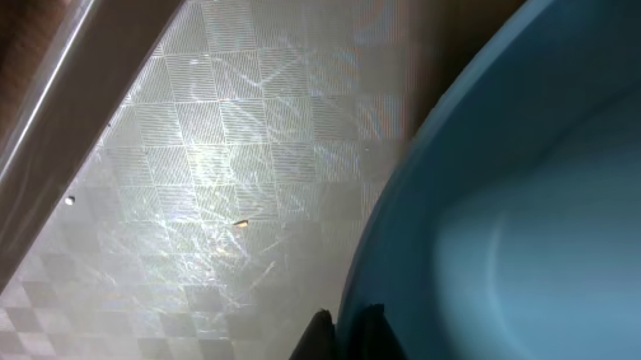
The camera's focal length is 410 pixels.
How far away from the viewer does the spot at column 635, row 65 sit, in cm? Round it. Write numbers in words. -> nine centimetres
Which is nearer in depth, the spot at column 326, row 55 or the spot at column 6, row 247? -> the spot at column 326, row 55
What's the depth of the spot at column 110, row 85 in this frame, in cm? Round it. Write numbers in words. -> twelve centimetres
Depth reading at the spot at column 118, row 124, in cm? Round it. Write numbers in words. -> twelve centimetres
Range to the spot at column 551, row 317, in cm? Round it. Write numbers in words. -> twelve centimetres
